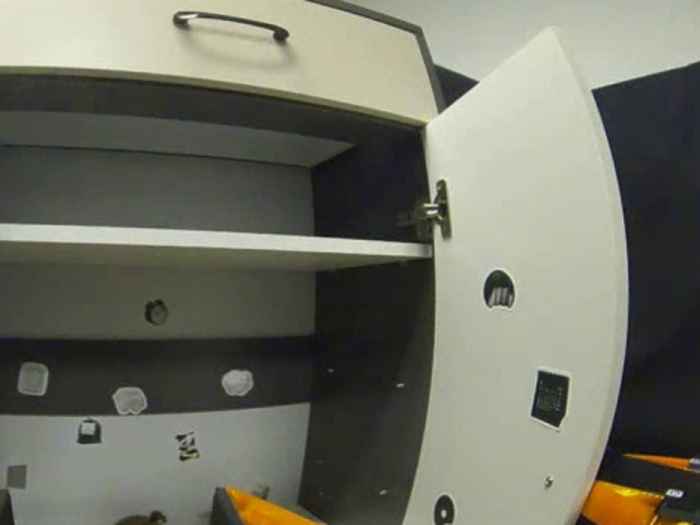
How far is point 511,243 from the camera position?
430mm

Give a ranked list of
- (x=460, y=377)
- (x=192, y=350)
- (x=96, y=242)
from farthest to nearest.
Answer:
1. (x=192, y=350)
2. (x=460, y=377)
3. (x=96, y=242)

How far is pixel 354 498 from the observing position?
576mm

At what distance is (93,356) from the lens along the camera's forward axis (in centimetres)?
52.7

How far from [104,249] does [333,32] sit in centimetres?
35.8

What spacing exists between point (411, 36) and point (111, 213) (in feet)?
1.568

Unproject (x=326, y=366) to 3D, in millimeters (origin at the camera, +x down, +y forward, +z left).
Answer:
(166, 679, 28)

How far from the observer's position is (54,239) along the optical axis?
0.319m

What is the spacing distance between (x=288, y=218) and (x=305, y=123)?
232mm

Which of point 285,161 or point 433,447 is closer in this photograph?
point 433,447

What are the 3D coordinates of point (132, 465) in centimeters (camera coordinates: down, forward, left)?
(31.7, 54.5, 26.7)

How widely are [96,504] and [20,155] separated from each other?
0.563m

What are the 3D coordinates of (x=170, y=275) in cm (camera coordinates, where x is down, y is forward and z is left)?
(1.9, 59.4, 23.4)

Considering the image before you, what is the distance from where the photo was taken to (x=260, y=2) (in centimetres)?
43.1

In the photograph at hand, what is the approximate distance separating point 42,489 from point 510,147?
70.8 cm

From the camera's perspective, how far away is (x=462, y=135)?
48.1 cm

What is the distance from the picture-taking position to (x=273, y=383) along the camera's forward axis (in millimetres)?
669

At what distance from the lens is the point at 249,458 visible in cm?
64.3

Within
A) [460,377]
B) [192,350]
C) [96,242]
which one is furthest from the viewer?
[192,350]

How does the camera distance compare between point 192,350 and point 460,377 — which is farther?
point 192,350

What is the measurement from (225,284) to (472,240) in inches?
13.52

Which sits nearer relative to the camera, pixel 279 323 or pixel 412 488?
pixel 412 488

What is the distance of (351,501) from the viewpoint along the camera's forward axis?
580 millimetres
